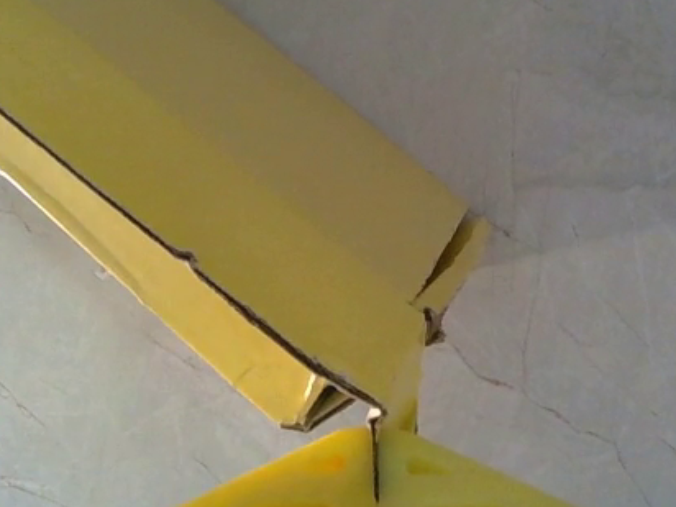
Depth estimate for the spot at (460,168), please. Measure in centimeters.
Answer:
about 23 centimeters
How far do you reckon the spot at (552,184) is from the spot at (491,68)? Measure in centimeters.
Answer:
about 5 centimeters
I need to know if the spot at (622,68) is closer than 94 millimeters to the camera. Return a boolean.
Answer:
false
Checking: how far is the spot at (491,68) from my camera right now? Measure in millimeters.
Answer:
about 225 millimeters
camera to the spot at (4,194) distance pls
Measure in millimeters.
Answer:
about 273 millimeters
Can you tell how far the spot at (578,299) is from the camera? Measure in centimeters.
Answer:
about 22 centimeters
